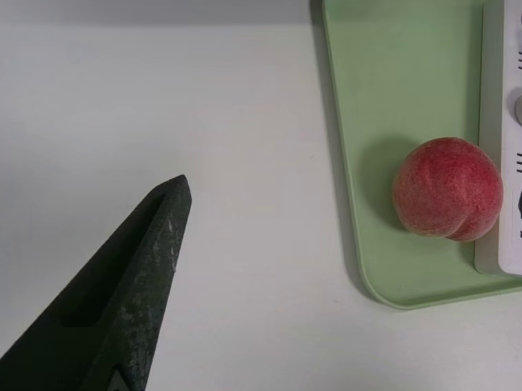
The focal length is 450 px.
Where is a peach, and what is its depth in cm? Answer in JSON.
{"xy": [447, 183], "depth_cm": 27.4}
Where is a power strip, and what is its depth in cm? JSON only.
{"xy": [520, 11], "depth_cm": 35.5}
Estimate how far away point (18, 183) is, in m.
0.279
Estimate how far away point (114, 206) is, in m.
0.290
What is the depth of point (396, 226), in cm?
33.3
